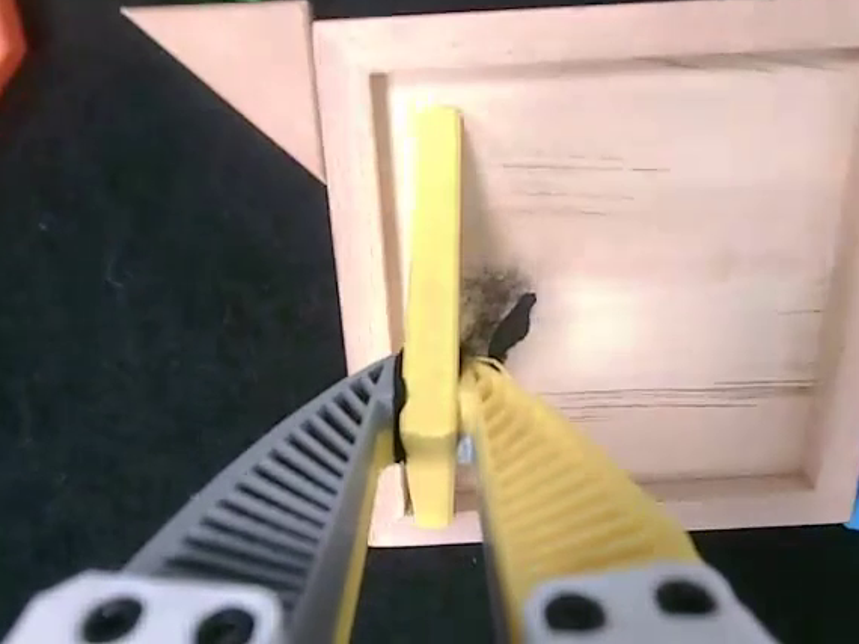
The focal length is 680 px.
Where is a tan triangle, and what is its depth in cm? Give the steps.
Pixel: (253, 64)
Edges: (222, 97), (304, 1)
Apparent size = √((304 − 222)² + (97 − 1)²) = 126 px
Actual size ≈ 2.4 cm
Distance from the camera = focal length × actual size ÷ apparent size = 680 × 2.4 ÷ 126 = 13.0 cm
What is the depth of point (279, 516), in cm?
8.8
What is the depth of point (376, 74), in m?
0.132
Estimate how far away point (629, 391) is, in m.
0.156
